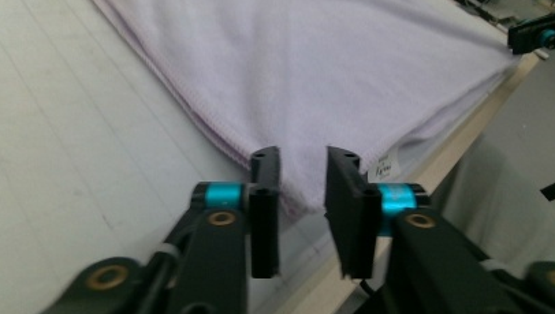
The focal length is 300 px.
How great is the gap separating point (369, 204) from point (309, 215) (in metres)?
0.05

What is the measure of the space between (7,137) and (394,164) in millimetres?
185

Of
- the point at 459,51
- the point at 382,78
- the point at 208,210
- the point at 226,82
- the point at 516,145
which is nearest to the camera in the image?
the point at 208,210

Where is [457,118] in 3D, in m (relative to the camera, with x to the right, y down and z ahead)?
(0.139, -0.030, 0.230)

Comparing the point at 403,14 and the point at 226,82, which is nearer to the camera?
the point at 226,82

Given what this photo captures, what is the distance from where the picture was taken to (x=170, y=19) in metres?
0.18

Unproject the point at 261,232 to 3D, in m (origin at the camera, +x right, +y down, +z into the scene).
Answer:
(-0.004, 0.019, 0.074)

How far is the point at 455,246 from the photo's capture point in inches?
2.50

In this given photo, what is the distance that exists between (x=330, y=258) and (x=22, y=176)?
0.12m

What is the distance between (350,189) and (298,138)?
79 millimetres

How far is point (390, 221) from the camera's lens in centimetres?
7.8

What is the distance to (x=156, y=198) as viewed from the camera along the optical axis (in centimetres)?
11.9

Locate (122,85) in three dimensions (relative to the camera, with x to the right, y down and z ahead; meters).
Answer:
(-0.079, -0.036, 0.149)

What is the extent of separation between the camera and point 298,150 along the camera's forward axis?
0.15 metres

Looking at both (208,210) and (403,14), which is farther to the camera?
(403,14)

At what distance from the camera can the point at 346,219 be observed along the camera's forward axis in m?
0.08

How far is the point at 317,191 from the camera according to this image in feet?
0.42

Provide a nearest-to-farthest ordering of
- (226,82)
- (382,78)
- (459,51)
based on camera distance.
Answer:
(226,82) → (382,78) → (459,51)

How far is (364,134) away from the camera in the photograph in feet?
0.58

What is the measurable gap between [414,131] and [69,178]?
0.625 feet

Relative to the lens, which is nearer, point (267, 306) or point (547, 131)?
point (267, 306)

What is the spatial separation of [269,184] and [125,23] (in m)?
0.16

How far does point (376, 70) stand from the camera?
22.8 cm
